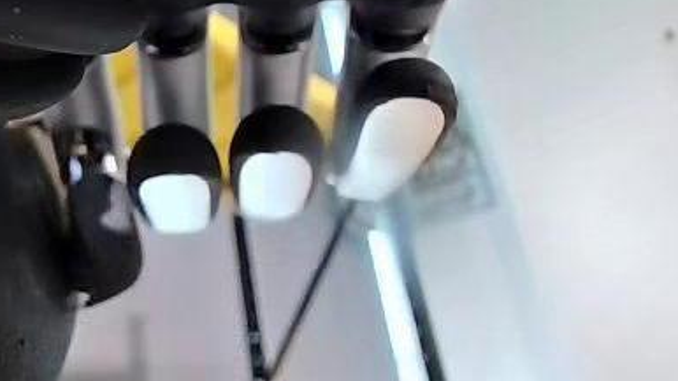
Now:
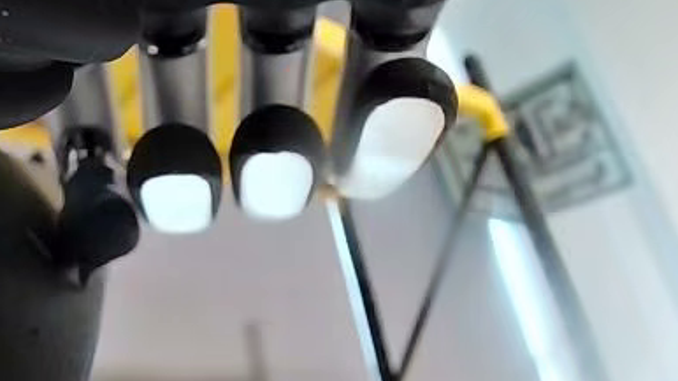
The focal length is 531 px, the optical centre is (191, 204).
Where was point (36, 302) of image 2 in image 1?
on the gripper
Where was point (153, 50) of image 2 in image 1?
on the gripper
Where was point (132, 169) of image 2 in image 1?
on the gripper
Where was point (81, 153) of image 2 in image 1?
on the gripper
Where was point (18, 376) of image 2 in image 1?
on the gripper
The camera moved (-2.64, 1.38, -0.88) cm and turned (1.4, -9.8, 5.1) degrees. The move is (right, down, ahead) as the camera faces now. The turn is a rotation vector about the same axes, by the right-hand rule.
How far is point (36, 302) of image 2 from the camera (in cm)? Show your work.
Same point in image 1: it moves with the camera, so can't triangulate
Depth by eye ≈ 9.0 cm
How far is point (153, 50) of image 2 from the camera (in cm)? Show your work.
Same point in image 1: it moves with the camera, so can't triangulate
Depth by eye ≈ 11.3 cm
